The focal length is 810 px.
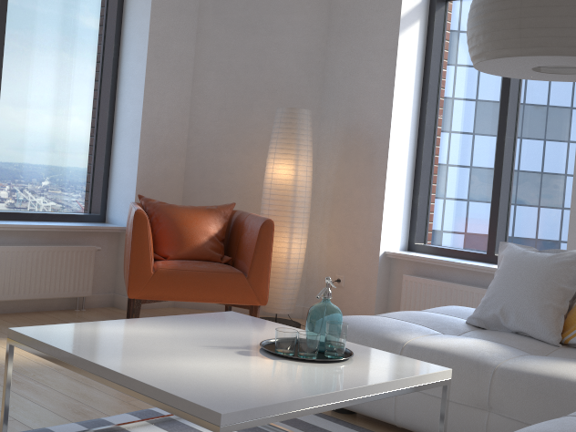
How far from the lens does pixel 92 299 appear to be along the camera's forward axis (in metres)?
5.76

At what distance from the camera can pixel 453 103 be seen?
593 centimetres

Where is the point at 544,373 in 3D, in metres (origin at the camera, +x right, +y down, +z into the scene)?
(0.94, 0.57, 3.08)

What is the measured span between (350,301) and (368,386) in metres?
3.43

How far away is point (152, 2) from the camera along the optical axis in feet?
18.8

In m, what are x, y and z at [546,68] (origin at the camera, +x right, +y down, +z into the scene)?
(0.90, -0.52, 2.91)

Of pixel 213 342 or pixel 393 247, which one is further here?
pixel 393 247

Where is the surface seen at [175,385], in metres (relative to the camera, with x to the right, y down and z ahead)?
(-0.31, 0.47, 2.25)

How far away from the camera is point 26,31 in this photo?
5.51 metres

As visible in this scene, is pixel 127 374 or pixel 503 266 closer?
pixel 127 374

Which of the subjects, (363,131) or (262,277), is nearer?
(262,277)

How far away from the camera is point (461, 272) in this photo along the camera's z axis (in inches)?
216

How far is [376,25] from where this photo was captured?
5.82 metres

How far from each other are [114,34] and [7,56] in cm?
85

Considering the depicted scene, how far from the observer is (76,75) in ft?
19.2

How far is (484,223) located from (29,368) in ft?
10.7

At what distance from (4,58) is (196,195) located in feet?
5.65

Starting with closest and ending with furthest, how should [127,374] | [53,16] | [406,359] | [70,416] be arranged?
[127,374], [406,359], [70,416], [53,16]

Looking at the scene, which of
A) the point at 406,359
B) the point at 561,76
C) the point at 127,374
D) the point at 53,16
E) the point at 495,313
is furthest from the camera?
the point at 53,16

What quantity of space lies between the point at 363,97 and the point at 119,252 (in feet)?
6.92

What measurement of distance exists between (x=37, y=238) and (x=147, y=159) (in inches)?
38.8

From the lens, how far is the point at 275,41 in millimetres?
6099

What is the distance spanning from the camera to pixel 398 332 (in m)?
3.58
